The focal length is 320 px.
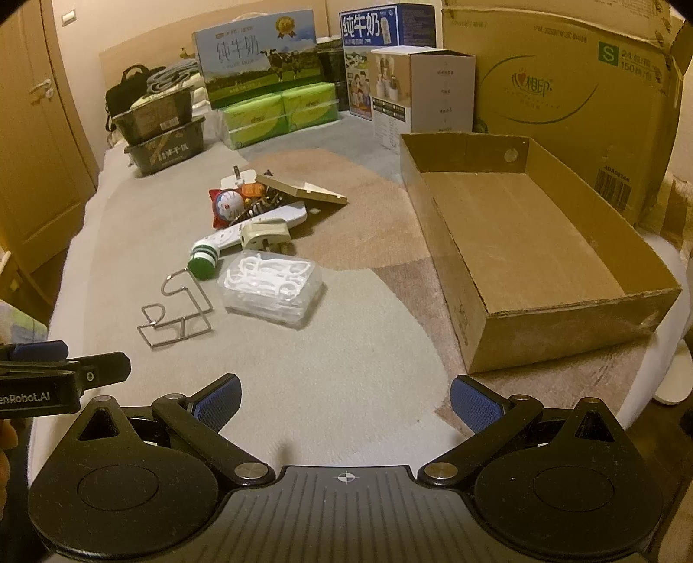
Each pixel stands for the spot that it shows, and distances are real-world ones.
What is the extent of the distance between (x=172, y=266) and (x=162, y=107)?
0.461m

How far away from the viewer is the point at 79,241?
1.486ft

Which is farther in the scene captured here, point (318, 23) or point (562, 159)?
point (318, 23)

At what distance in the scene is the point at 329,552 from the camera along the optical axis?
38 millimetres

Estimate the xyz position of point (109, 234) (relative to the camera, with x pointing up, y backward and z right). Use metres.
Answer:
(0.113, -0.443, -0.405)

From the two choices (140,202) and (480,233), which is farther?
(140,202)

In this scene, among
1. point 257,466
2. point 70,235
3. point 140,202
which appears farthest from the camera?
point 70,235

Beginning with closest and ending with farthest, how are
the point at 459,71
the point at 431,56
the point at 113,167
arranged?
1. the point at 431,56
2. the point at 459,71
3. the point at 113,167

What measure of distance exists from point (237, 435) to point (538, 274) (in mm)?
306

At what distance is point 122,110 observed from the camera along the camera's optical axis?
1.103m

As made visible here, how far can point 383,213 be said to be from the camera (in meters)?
0.380

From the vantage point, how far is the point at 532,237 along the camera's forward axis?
32.3 centimetres

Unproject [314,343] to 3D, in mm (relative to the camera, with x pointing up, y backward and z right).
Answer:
(-35, -259, -24)

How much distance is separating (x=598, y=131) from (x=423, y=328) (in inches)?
14.37

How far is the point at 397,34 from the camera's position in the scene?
0.439 meters

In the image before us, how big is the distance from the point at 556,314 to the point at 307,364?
0.599 feet

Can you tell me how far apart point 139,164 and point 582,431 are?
2.735 ft

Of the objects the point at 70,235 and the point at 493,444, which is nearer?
the point at 493,444

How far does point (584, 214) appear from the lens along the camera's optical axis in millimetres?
305

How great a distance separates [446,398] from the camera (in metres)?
0.213

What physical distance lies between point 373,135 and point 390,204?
282 mm

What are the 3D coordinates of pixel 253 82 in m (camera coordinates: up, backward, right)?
(0.483, -0.584, -0.204)

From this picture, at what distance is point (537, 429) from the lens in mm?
75
